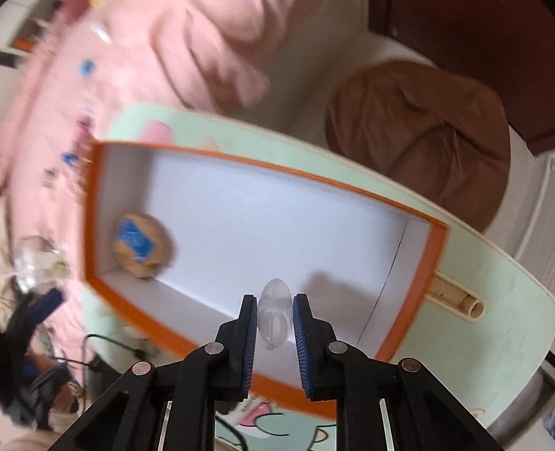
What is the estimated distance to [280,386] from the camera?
123 millimetres

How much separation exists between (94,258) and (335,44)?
80.6cm

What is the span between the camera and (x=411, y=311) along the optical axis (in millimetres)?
80

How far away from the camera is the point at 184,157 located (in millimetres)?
172

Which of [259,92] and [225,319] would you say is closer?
[225,319]

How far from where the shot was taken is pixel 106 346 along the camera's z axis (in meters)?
0.225

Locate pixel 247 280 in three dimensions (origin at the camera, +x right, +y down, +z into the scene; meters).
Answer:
(-0.021, 0.038, 0.163)

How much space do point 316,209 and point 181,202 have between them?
103 millimetres

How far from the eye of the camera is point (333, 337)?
8.2 centimetres

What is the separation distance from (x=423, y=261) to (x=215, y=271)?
0.137 m

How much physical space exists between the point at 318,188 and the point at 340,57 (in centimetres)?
77.9

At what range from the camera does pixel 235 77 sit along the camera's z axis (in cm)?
31.9

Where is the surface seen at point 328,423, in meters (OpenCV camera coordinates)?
(0.045, 0.169, 0.150)

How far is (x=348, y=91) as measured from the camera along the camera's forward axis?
0.489 meters

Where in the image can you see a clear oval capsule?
[274,314]

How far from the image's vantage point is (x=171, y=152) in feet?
0.574

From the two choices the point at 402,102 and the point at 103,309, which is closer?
the point at 103,309

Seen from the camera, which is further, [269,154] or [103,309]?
[103,309]

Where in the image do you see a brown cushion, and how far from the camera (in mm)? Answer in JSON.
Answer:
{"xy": [417, 139], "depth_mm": 421}
